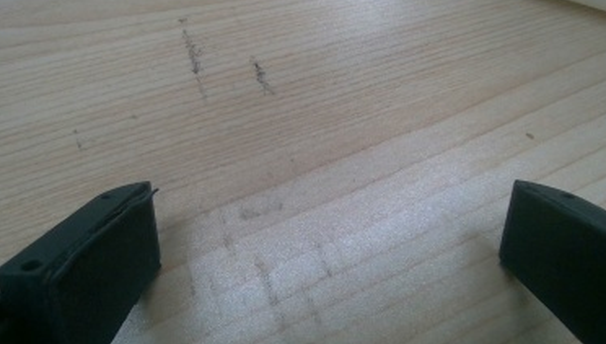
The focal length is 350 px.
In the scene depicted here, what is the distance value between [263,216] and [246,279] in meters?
0.019

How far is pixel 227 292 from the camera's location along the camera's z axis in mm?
94

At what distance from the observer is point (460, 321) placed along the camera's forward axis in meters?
0.092

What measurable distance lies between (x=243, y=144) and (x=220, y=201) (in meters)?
0.021

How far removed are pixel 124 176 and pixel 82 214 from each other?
4.2 cm

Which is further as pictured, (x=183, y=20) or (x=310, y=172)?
(x=183, y=20)

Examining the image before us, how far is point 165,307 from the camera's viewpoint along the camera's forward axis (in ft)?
0.301

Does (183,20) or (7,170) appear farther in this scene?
(183,20)

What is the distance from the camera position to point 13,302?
0.052 m

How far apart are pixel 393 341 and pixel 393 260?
0.021 metres

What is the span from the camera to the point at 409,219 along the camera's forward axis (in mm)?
104

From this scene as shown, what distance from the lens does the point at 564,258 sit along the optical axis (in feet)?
0.220

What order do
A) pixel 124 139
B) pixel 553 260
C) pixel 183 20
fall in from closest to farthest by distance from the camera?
pixel 553 260 → pixel 124 139 → pixel 183 20

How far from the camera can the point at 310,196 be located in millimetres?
107

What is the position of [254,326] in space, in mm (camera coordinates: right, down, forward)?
(-12, 40, 90)

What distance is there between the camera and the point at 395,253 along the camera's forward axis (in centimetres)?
10.0

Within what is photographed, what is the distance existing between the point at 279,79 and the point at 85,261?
0.087 metres

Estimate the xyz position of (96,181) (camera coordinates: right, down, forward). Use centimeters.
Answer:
(-6.4, 0.3, 10.7)

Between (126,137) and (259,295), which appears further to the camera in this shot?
(126,137)

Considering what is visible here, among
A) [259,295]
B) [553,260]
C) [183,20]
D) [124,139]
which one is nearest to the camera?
[553,260]

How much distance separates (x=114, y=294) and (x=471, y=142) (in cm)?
10.9

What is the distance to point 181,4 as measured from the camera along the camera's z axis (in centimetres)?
14.2

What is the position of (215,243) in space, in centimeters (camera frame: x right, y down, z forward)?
(-2.5, 2.0, 10.0)
